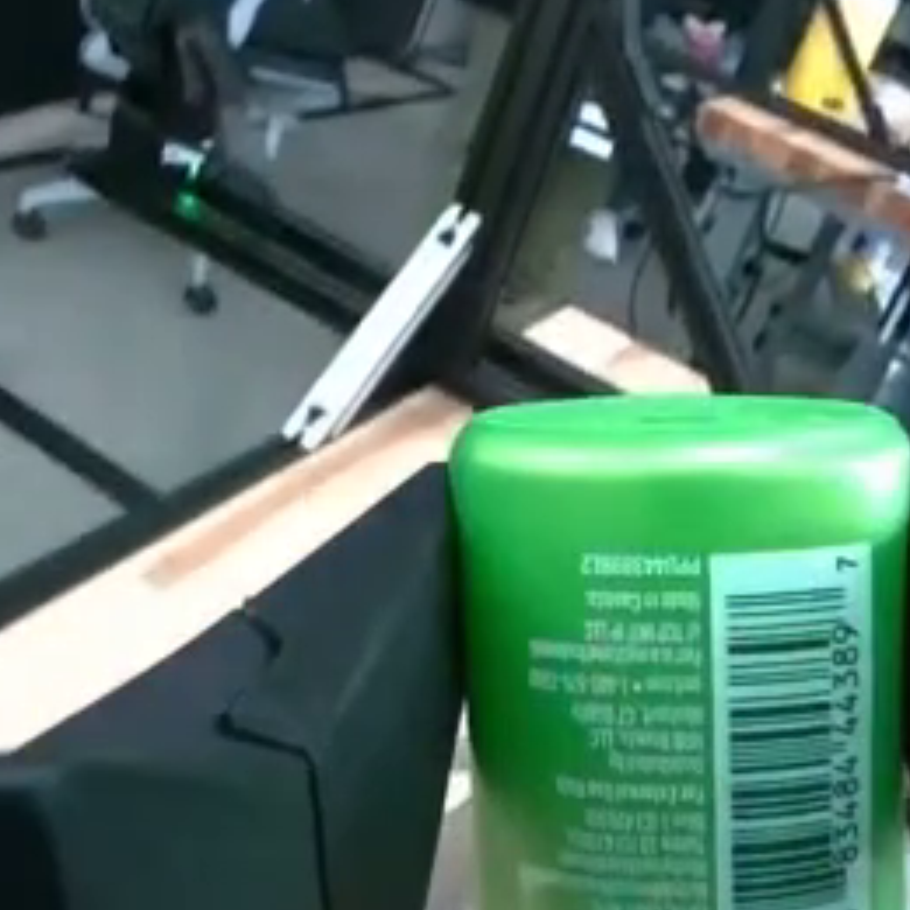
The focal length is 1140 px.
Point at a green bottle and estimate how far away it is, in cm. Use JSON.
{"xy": [680, 523], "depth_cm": 8.3}
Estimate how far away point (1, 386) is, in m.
1.861
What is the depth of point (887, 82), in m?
1.724
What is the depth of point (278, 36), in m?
2.219
